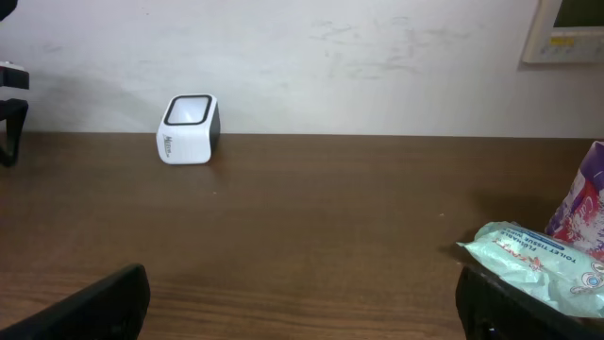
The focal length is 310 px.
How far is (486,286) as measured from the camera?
0.08 metres

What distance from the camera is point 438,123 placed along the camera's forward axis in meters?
0.60

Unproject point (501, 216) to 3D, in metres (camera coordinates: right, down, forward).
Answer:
(0.257, 0.061, 0.386)

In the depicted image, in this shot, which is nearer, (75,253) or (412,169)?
(75,253)

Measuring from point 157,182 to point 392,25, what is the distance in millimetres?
469

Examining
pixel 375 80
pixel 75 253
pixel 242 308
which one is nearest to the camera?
pixel 242 308

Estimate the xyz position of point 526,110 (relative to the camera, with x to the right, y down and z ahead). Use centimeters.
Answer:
(42.6, -11.0, 57.0)

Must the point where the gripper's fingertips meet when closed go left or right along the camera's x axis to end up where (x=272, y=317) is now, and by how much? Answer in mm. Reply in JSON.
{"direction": "left", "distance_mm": 24}

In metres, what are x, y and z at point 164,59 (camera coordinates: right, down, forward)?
(-0.259, -0.211, 0.586)

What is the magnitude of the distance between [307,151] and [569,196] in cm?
37.0

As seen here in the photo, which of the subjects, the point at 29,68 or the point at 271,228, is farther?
the point at 29,68

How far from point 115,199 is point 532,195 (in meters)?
0.60

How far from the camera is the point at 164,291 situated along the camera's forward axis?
0.30 metres

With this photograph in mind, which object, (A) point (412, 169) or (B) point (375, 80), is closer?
(A) point (412, 169)

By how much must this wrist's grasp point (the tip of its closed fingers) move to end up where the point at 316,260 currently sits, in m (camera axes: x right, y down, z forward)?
(0.019, 0.064, 0.237)

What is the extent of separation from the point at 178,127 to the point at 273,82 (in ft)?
0.64

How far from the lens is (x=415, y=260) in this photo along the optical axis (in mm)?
328

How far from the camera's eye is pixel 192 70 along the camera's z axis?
59.1 centimetres

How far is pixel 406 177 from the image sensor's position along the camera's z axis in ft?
1.57

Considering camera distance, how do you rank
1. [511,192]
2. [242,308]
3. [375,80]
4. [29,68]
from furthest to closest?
[29,68]
[375,80]
[511,192]
[242,308]

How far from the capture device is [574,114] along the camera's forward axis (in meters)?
0.57

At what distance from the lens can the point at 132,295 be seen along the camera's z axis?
8.7cm

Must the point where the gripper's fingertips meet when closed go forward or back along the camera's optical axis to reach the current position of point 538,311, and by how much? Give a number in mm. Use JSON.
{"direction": "back", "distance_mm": 30}

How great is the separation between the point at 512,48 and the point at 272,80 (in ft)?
1.40

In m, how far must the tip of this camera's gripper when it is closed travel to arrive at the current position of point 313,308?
0.21

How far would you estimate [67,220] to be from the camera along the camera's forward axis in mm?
404

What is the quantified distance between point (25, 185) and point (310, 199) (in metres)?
0.46
